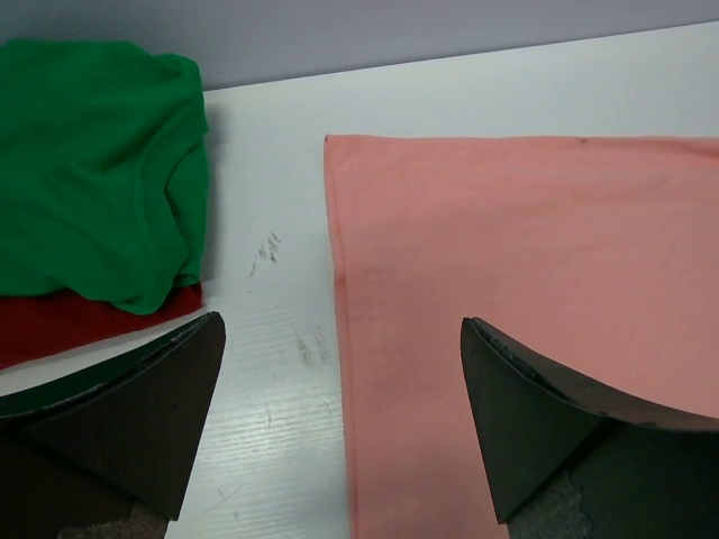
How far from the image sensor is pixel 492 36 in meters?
0.43

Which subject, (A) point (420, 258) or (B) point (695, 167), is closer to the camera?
(A) point (420, 258)

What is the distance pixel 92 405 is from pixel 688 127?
512 millimetres

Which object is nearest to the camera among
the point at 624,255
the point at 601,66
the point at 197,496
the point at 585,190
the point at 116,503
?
the point at 116,503

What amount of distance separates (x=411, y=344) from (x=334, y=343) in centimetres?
5.6

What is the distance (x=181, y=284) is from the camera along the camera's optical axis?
0.30m

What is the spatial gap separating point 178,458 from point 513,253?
0.986 ft

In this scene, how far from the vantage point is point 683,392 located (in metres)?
0.31

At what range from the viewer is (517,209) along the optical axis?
36.8cm

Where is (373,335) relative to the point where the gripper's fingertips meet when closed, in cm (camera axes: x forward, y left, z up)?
(17.3, -1.7, -2.8)

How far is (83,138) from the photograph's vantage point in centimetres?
29.9

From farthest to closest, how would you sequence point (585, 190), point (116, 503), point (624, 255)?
point (585, 190) > point (624, 255) > point (116, 503)

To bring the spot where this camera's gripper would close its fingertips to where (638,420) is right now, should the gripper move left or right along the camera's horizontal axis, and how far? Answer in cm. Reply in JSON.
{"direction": "right", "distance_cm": 4.7}

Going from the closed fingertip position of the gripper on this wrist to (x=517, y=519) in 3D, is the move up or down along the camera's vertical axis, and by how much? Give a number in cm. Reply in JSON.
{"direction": "down", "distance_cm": 3.8}

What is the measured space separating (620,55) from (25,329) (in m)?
0.57

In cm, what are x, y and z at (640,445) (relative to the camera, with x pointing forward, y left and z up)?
(5.5, -3.6, -2.2)

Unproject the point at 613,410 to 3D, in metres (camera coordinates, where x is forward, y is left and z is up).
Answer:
(0.072, -0.042, -0.023)

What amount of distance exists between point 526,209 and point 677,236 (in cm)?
12.7

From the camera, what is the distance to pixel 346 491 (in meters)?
0.28

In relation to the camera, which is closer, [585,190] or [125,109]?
[125,109]

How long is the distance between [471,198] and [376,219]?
0.272ft

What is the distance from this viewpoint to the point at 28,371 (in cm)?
30.8

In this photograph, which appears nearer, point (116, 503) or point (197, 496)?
point (116, 503)

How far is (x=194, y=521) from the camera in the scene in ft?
0.90

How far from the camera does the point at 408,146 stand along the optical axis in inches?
15.33

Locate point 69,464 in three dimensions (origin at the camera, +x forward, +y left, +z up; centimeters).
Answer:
(7.1, 4.7, -3.1)

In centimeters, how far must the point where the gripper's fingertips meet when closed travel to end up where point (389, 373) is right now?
17.4
